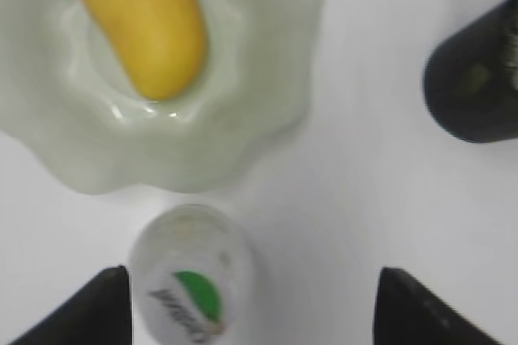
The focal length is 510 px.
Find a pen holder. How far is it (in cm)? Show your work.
Position in the image: (473, 101)
Opposite edges: (464, 29), (509, 138)
Apparent span = √((509 - 464)² + (138 - 29)²) = 118 px
Real span ≈ 7.2 cm
Distance from the camera = focal length × real span / apparent span = 510 × 7.2 / 118 = 31.1 cm
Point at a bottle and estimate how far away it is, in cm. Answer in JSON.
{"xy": [192, 266], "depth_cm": 17.5}
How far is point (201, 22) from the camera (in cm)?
30.6
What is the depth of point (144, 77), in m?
0.30
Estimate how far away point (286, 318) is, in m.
0.34
